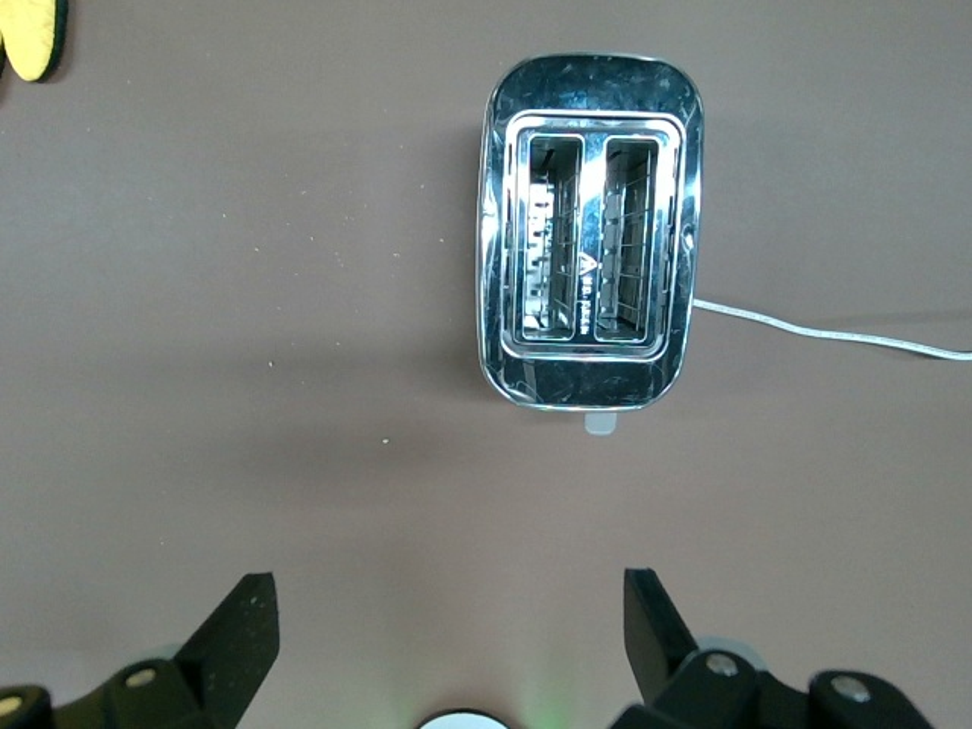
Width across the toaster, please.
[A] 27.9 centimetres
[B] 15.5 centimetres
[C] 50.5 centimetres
B
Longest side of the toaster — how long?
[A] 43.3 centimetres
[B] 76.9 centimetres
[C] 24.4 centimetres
C
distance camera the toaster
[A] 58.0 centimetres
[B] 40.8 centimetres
B
